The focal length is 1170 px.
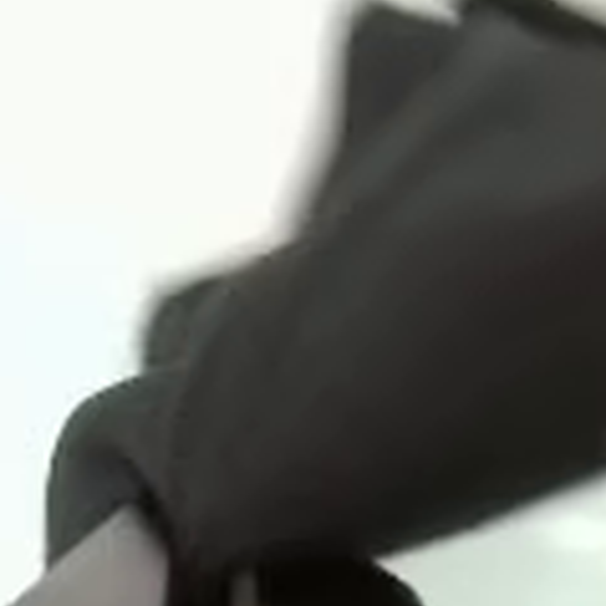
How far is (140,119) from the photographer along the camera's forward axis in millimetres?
499

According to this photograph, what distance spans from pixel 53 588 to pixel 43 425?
0.387 metres

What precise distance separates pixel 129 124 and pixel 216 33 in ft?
0.184

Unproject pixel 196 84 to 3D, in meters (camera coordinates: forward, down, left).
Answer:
(0.486, -0.092, 0.045)

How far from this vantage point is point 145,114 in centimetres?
49.7

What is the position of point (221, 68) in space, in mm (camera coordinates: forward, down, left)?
(481, -97, 34)

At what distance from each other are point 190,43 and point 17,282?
0.137m

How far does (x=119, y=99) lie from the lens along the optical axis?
50.4 cm

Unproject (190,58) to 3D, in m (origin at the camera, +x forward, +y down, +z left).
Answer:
(0.487, -0.103, 0.047)

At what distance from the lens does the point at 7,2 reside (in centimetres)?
53.4

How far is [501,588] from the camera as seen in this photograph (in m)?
0.418

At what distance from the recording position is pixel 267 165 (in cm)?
46.9

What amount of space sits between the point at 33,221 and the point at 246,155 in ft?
0.379

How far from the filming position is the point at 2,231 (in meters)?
0.534

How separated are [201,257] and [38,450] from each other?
122mm

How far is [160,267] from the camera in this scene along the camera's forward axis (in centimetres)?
49.2

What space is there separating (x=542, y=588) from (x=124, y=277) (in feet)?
0.694

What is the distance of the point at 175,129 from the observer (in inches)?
19.30
